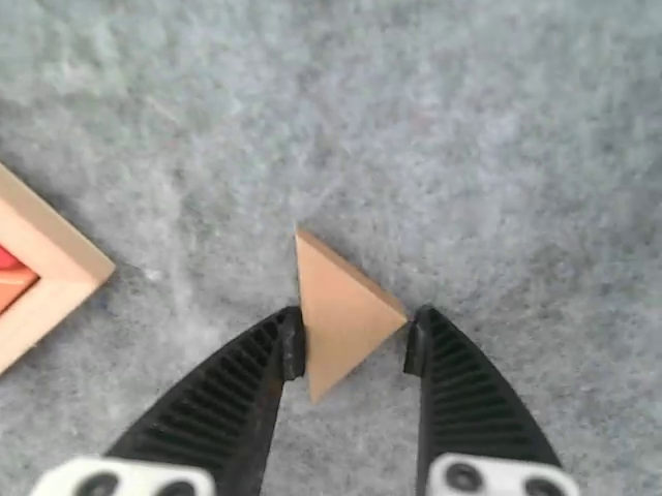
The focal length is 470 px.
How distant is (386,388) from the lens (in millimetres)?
129

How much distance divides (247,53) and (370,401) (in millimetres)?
95

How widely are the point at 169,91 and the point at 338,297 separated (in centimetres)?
5.7

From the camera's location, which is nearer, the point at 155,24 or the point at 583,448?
the point at 155,24

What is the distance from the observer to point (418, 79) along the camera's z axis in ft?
0.31

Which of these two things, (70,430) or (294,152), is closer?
(294,152)

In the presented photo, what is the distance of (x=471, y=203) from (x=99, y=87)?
0.266 ft

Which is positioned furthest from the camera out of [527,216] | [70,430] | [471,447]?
[70,430]

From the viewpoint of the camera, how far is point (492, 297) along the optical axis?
0.12 metres

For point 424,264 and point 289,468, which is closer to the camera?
point 424,264

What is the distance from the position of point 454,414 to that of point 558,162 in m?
0.06

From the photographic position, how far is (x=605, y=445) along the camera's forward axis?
0.455 feet

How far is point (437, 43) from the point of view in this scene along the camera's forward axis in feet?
0.30

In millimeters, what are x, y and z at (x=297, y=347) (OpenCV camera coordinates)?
(-7, 25, 112)

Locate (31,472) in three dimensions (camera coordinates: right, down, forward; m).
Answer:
(-0.092, 0.072, 0.146)

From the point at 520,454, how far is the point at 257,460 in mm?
48

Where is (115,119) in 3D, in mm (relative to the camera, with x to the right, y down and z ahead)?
(-43, -25, 96)

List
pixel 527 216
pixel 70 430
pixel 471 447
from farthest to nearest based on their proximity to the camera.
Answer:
pixel 70 430, pixel 527 216, pixel 471 447

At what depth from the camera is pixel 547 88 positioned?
9.4 centimetres

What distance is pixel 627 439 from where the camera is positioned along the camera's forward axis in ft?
0.45

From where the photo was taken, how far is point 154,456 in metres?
0.08

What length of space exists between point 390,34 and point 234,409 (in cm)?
7.8

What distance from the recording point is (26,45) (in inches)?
3.54
